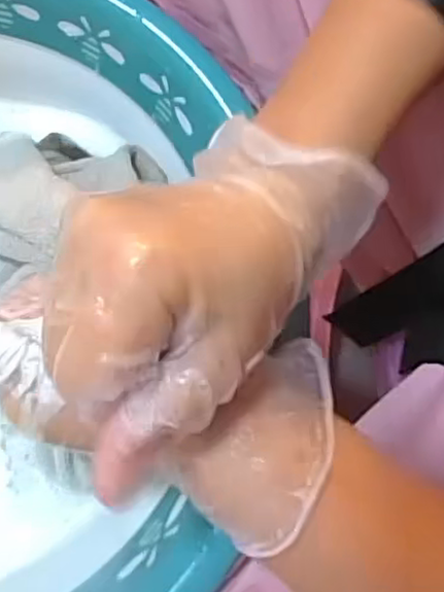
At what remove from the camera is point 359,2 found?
253 millimetres

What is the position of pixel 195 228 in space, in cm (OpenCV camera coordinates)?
(-0.8, -2.2, 21.1)

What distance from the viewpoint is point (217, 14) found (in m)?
0.351

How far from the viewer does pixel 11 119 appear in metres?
0.434

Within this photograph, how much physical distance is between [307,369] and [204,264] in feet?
0.280

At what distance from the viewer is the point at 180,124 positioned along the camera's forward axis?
36.5 centimetres

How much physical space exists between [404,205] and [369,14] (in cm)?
16.6

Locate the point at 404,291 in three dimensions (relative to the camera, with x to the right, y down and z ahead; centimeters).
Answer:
(10.2, -0.6, 41.8)

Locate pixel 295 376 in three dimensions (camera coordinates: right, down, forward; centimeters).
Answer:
(2.6, 2.7, 26.9)

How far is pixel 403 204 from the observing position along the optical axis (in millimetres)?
400

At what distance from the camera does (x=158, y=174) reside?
1.186ft

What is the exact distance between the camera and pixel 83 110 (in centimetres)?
42.1

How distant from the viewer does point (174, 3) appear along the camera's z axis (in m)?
0.359

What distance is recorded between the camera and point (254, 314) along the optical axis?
0.222 meters
